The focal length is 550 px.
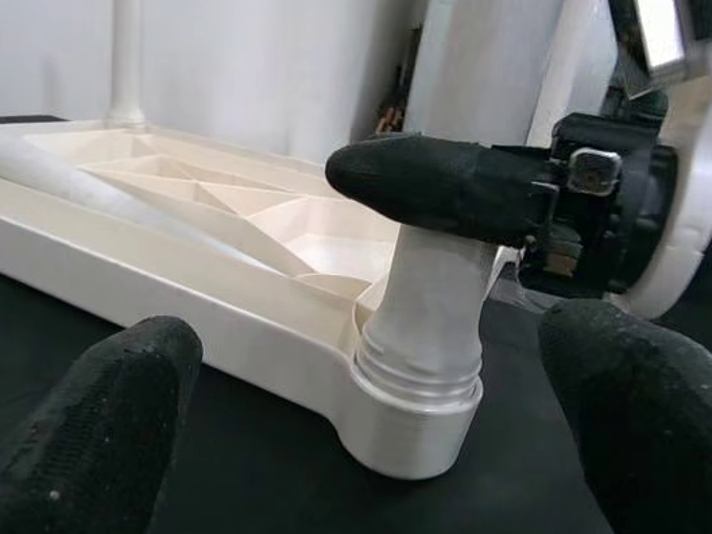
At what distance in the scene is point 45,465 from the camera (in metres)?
0.059

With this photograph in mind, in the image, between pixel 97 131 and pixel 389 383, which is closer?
pixel 389 383

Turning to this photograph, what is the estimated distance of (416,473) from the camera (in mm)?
220

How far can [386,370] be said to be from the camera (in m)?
0.211

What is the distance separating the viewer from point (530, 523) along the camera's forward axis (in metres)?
0.219

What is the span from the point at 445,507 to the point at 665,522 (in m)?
0.163

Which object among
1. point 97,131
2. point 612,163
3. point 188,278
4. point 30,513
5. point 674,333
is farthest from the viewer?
point 97,131

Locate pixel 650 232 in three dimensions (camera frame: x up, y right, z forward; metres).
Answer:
(0.010, 0.088, 0.167)

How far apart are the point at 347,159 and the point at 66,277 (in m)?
0.171

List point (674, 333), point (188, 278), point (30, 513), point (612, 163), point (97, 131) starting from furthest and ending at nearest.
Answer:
point (97, 131) → point (188, 278) → point (612, 163) → point (674, 333) → point (30, 513)

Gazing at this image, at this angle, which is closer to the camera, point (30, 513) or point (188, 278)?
point (30, 513)

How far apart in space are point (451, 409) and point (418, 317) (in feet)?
0.131

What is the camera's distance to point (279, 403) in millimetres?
253

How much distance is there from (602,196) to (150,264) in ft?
0.643

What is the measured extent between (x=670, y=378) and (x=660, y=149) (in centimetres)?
12.3

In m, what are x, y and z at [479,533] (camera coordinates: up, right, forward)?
(-0.102, 0.047, 0.210)

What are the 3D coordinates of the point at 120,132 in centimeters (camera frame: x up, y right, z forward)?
(12.9, -22.6, 52.3)

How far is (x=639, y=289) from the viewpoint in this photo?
17.6 cm

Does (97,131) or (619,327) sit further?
(97,131)

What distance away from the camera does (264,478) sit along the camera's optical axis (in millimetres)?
213

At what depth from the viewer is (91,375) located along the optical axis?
7.1cm

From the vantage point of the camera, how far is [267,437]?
0.762ft
